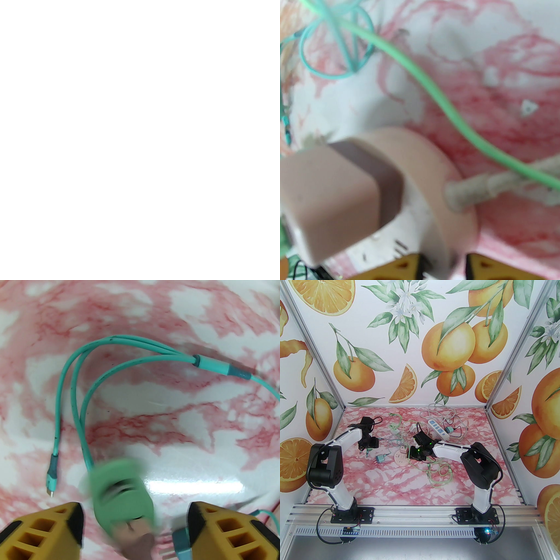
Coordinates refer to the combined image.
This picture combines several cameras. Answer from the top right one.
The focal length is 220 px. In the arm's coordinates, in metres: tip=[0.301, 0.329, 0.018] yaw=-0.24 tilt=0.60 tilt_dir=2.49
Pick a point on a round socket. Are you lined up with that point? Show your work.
Round socket: at (433, 161)
Where the gripper would land if lowered straight down: (451, 266)
Error right in the image: about -0.012 m
Error up in the image: about 0.045 m
Image right, in the arm's axes = (cos(yaw), sin(yaw)) = (cos(-0.24), sin(-0.24)) = (0.971, -0.238)
Image up, in the arm's axes = (-sin(yaw), cos(yaw)) = (0.238, 0.971)
Move = error right * image right + error up * image up = -0.012 * (0.971, -0.238) + 0.045 * (0.238, 0.971) = (-0.001, 0.047) m
Target = tip + move = (0.301, 0.329) + (-0.001, 0.047) = (0.300, 0.376) m
Length of the move = sqrt((-0.001)^2 + 0.047^2) = 0.047 m
Lined up (within 0.02 m)? 0.047 >= 0.02, so no
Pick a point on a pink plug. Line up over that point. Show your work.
Pink plug: at (330, 194)
Where the gripper would land if lowered straight down: (451, 266)
Error right in the image: about -0.018 m
Error up in the image: about 0.045 m
Image right, in the arm's axes = (cos(yaw), sin(yaw)) = (cos(-0.24), sin(-0.24)) = (0.971, -0.238)
Image up, in the arm's axes = (-sin(yaw), cos(yaw)) = (0.238, 0.971)
Move = error right * image right + error up * image up = -0.018 * (0.971, -0.238) + 0.045 * (0.238, 0.971) = (-0.007, 0.048) m
Target = tip + move = (0.301, 0.329) + (-0.007, 0.048) = (0.294, 0.377) m
Length of the move = sqrt((-0.007)^2 + 0.048^2) = 0.049 m
Already lined up (within 0.02 m)? 0.049 >= 0.02, so no
